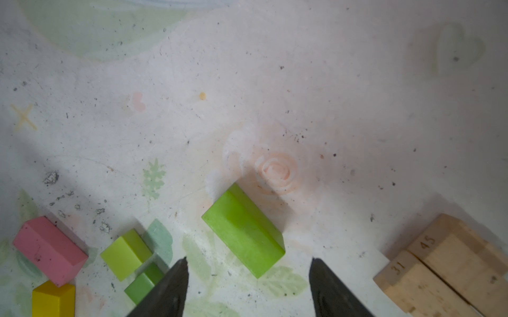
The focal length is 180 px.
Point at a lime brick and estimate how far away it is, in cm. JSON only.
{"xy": [243, 230], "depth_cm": 12.8}
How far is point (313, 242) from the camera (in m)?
0.154
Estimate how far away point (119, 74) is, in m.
0.157
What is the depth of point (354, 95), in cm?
14.0
